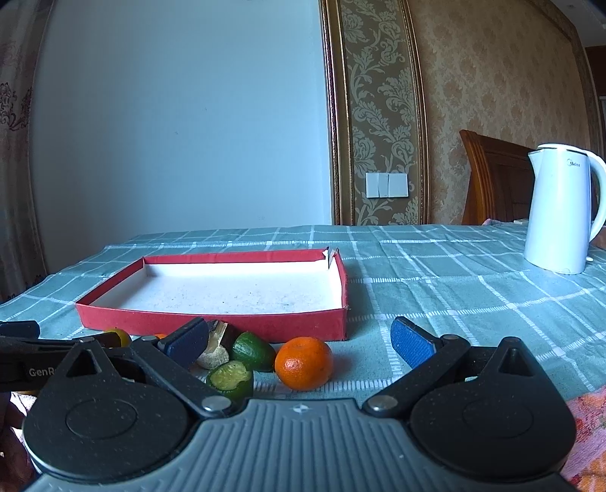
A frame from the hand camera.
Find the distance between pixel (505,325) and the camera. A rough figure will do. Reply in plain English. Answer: The distance from the camera to pixel (505,325) is 10 inches.
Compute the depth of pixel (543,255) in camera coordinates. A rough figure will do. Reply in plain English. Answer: The estimated depth of pixel (543,255) from the camera is 15 inches.
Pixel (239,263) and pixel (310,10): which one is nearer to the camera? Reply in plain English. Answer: Looking at pixel (239,263) and pixel (310,10), what sits nearer the lens is pixel (239,263).
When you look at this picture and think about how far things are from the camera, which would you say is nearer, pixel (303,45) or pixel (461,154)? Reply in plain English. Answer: Between pixel (303,45) and pixel (461,154), the one more in the foreground is pixel (303,45).
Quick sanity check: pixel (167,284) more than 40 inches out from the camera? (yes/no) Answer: no
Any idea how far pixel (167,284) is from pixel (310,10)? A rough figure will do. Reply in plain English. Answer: Taking depth into account, pixel (167,284) and pixel (310,10) are 43 inches apart.
